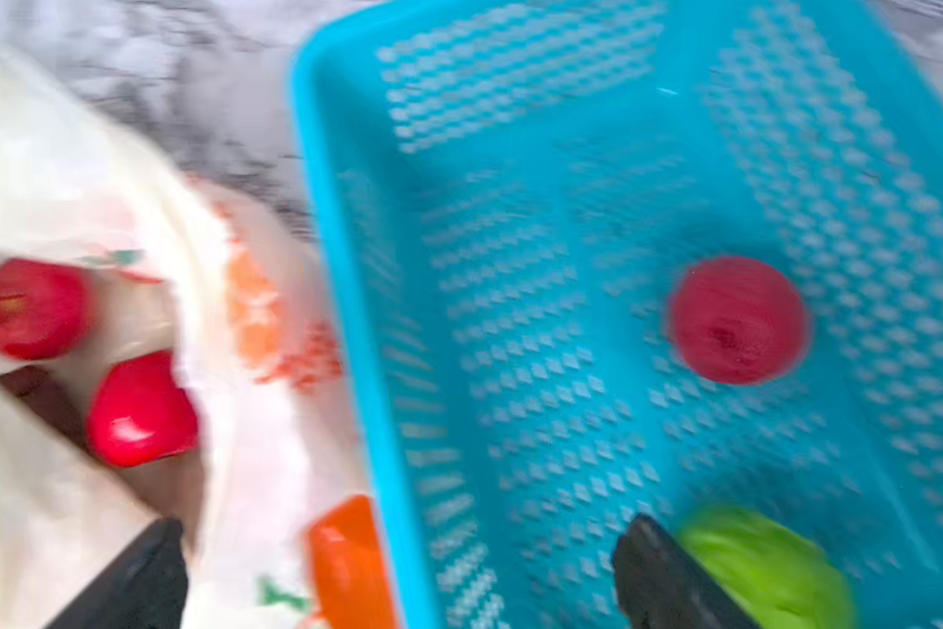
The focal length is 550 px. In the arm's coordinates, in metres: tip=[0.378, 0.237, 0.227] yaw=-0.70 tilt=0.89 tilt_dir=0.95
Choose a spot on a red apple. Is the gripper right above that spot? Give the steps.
Red apple: at (737, 320)
Spot straight below the gripper: (443, 538)
Gap right in the picture ~ 0.139 m
Gap up in the picture ~ 0.086 m
Picture right, in the arm's axes = (cos(yaw), sin(yaw)) = (cos(-0.70), sin(-0.70)) = (0.765, -0.644)
Picture up, in the arm's axes = (-sin(yaw), cos(yaw)) = (0.644, 0.765)
Move = gap right * picture right + gap up * picture up = 0.139 * (0.765, -0.644) + 0.086 * (0.644, 0.765) = (0.162, -0.024) m
Target = tip + move = (0.378, 0.237) + (0.162, -0.024) = (0.540, 0.213) m
Distance to move = sqrt(0.162**2 + (-0.024)**2) = 0.164 m
Lined up (within 0.02 m)? 0.164 >= 0.02, so no
